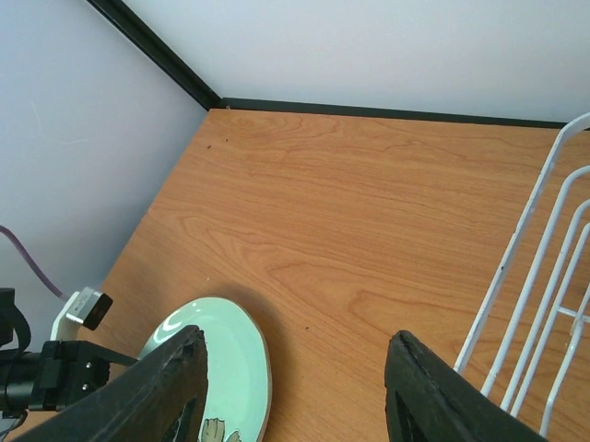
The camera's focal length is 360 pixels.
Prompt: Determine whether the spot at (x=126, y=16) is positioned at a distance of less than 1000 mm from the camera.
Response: Yep.

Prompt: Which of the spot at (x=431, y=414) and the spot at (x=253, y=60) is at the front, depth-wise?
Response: spot at (x=431, y=414)

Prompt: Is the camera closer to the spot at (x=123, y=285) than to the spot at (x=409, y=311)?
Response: Nope.

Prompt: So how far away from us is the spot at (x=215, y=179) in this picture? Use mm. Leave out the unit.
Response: 535

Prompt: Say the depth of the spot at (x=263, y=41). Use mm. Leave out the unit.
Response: 433

